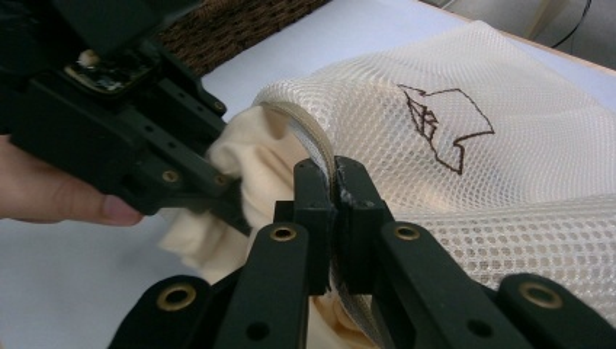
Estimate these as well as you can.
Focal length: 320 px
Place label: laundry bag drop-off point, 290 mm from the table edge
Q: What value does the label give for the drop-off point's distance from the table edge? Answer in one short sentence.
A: The label gives 290 mm from the table edge.
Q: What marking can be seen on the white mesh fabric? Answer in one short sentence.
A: It has a dark brown angular line design on it.
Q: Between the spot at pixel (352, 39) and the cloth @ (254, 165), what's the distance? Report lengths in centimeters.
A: Straight line: 27.1 cm.
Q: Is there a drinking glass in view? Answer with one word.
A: No
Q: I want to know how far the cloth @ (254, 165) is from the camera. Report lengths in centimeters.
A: I'd say 13.5 cm.
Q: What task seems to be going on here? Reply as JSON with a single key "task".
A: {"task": "handling a mesh bag and a cream cloth with two grippers"}
